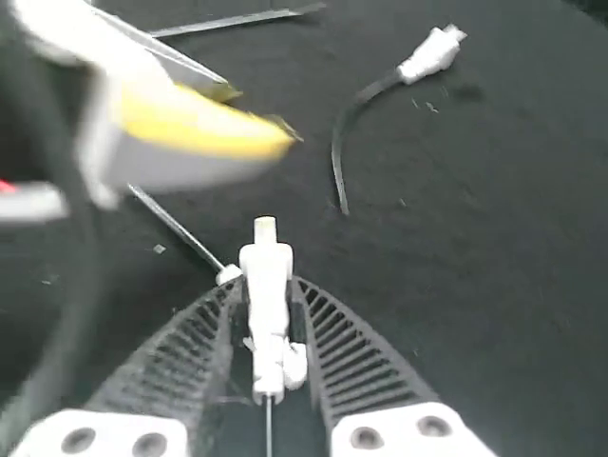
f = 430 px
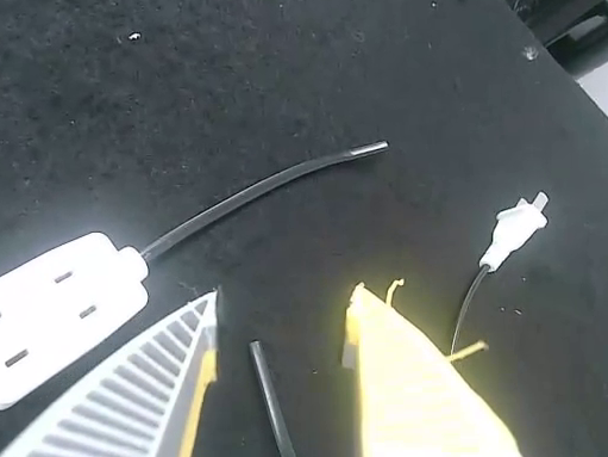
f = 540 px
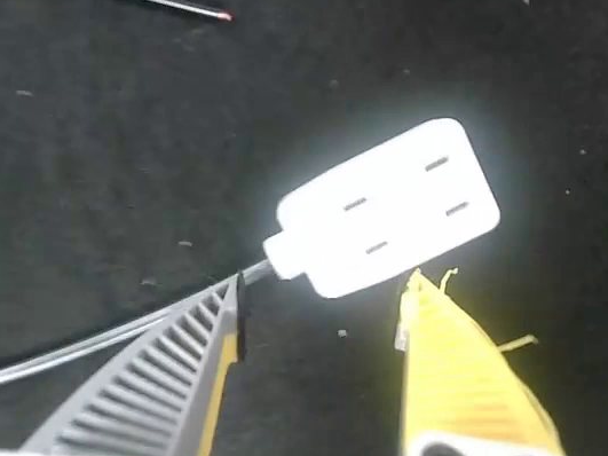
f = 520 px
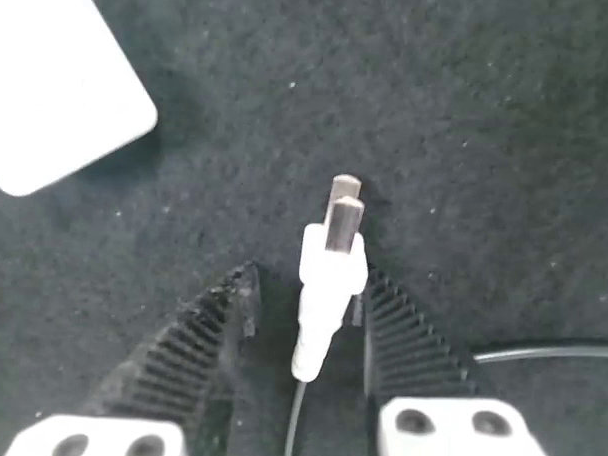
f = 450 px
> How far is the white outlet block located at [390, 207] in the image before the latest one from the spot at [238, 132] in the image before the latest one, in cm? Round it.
5 centimetres
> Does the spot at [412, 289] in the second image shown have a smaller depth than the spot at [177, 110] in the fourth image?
Nope
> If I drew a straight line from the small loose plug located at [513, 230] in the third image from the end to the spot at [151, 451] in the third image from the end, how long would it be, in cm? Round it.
24 centimetres
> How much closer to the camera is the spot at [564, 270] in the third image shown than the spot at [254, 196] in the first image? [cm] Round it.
6 centimetres
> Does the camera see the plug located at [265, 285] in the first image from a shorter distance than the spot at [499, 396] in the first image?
Yep
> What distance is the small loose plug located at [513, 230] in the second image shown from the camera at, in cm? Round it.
28 centimetres
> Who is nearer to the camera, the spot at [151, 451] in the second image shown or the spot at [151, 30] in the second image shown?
The spot at [151, 451] in the second image shown
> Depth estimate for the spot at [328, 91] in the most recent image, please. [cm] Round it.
10 centimetres
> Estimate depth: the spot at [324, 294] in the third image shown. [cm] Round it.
15 centimetres
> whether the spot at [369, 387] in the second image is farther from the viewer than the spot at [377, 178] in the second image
Nope
